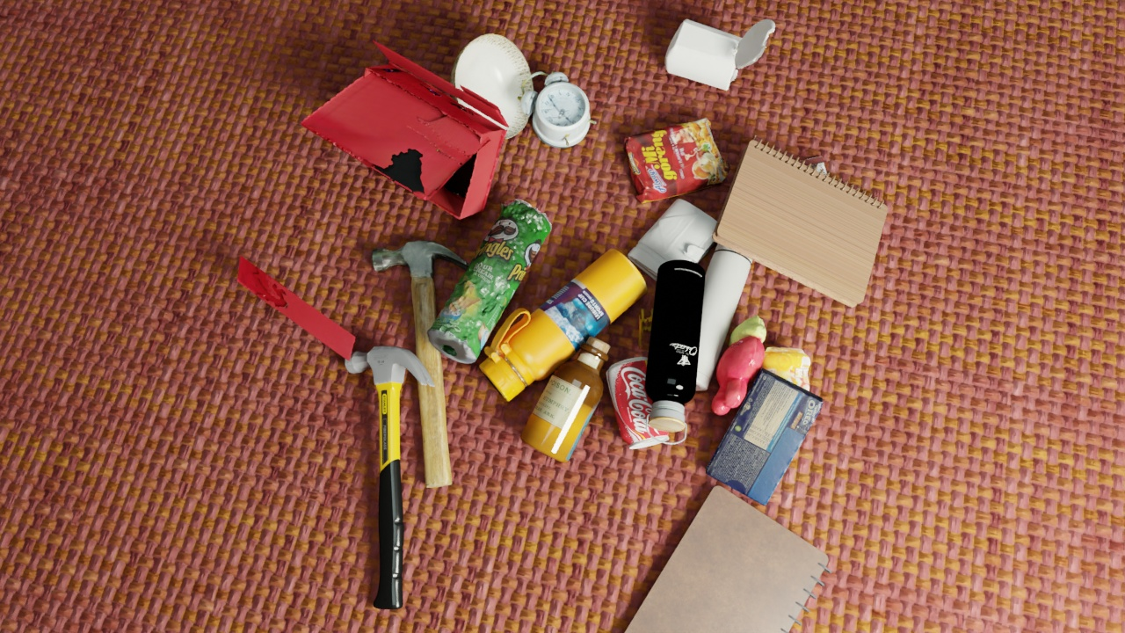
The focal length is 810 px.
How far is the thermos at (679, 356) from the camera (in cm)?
98.2
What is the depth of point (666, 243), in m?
1.074
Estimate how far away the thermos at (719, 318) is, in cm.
105.0
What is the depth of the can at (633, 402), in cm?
101.1
